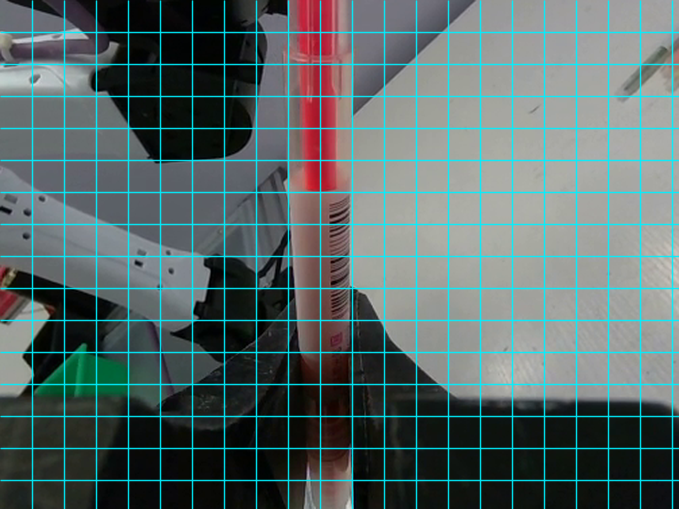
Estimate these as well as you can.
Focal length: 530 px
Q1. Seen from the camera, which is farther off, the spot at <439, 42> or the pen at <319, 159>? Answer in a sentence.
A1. Of the pair the spot at <439, 42> and the pen at <319, 159>, the one farther out is the spot at <439, 42>.

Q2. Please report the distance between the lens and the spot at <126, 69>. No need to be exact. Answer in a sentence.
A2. From the lens, the spot at <126, 69> is about 25 centimetres away.

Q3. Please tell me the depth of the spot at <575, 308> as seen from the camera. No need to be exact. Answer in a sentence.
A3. Looking through the camera, the spot at <575, 308> is about 41 centimetres away.

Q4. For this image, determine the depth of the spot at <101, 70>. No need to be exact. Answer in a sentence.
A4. The range from the camera to the spot at <101, 70> is 25 centimetres.

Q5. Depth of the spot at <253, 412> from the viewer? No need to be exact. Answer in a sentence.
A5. Seen from the camera, the spot at <253, 412> lies at a depth of 7 centimetres.

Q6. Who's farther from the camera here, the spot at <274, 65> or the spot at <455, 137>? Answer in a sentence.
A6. Looking at the spot at <274, 65> and the spot at <455, 137>, the one further back is the spot at <274, 65>.

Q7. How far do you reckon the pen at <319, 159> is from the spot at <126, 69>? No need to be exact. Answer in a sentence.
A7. In the real scene, the pen at <319, 159> and the spot at <126, 69> are separated by 21 centimetres, point to point.

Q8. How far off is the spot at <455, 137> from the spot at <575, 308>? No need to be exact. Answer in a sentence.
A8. distance from the spot at <575, 308> to the spot at <455, 137> is roughly 25 centimetres

